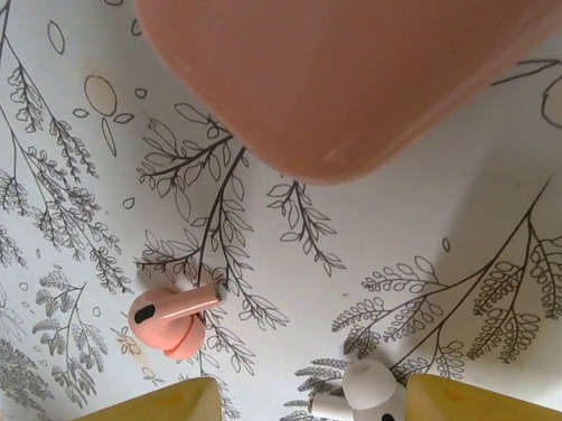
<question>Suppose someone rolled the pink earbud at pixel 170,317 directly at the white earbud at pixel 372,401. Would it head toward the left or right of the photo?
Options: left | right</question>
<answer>right</answer>
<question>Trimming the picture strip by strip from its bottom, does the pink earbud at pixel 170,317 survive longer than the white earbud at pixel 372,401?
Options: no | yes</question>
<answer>yes</answer>
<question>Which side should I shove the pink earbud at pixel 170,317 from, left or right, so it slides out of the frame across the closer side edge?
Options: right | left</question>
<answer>right</answer>
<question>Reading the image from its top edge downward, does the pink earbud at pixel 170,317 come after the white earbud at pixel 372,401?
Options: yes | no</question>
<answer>no</answer>
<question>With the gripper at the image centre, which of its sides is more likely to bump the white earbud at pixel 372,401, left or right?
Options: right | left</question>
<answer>right</answer>
